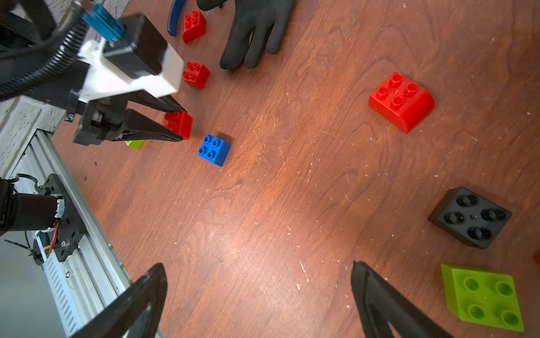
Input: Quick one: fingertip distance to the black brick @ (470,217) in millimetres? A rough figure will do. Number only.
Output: 167
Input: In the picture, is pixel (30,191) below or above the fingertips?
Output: above
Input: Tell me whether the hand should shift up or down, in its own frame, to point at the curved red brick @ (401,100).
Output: up
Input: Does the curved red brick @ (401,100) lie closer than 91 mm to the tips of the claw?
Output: no
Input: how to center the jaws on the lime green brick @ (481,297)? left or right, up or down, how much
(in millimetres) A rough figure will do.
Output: right: 151, down: 46
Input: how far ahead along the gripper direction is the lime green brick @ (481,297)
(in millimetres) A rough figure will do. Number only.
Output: 18
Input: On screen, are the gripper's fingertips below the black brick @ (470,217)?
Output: yes
